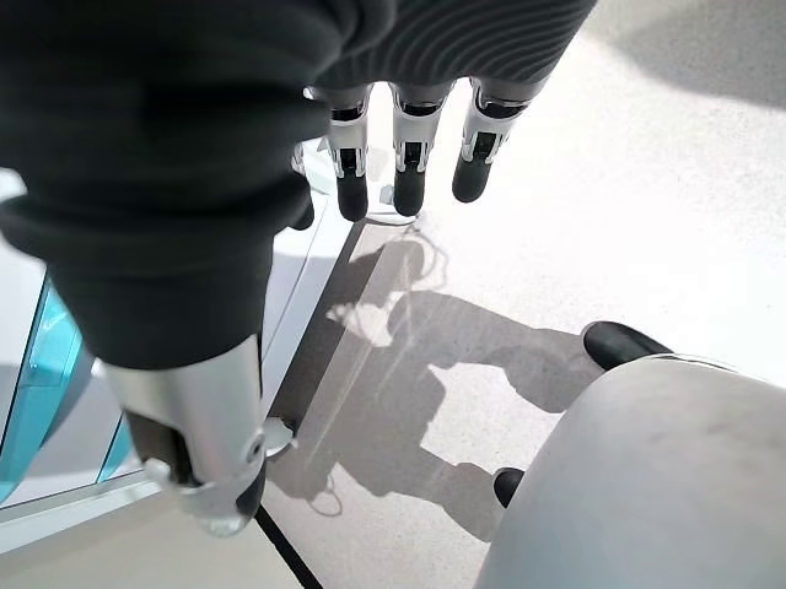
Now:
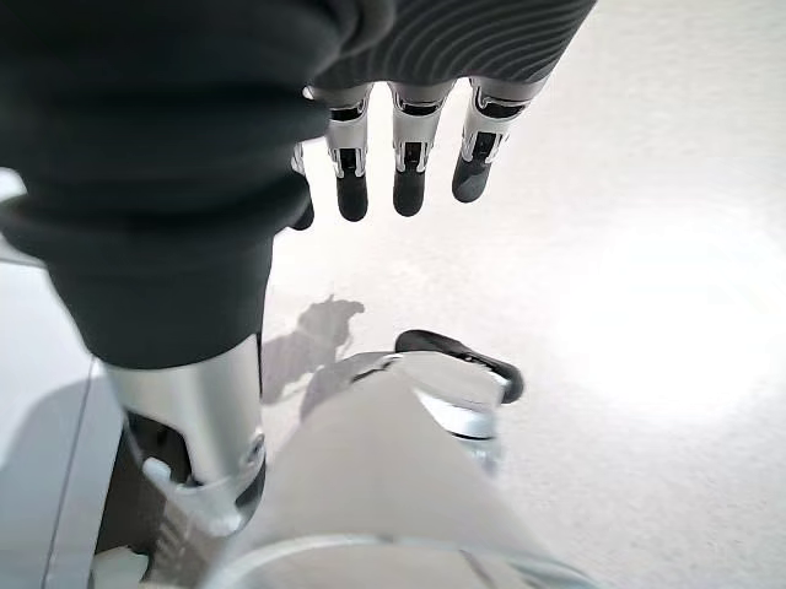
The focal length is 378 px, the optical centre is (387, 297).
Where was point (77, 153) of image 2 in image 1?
on the gripper
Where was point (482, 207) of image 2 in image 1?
[736, 197]
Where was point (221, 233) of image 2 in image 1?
on the gripper
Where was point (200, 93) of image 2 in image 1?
on the gripper
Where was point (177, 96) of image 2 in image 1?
on the gripper
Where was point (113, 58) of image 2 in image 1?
on the gripper
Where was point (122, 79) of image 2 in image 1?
on the gripper
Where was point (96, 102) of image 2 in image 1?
on the gripper
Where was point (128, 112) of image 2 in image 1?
on the gripper
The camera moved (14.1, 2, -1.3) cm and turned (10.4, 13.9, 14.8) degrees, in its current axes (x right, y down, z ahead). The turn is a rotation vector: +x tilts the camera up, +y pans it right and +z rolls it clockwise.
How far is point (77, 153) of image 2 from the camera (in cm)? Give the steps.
In image 1: it moves with the camera, so can't triangulate
Depth by eye ≈ 4.5 cm
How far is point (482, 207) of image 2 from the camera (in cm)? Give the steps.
In image 1: (736, 197)
Lens distortion: small
Corrected for the turn = (736, 197) rotated by (-10.4, -13.9, -14.8) degrees = (565, 218)
Parallax in x = 565 - 482 = 83 px
Pixels from centre = 565 - 387 = 178 px
Depth = (focal length × move right - pixels from centre × move ahead) / parallax = (378 × 14.1 - 178 × (-1.3)) / 83 = (5329.8 - (-231.4)) / 83 = 5561.2 / 83 = 67.0 cm
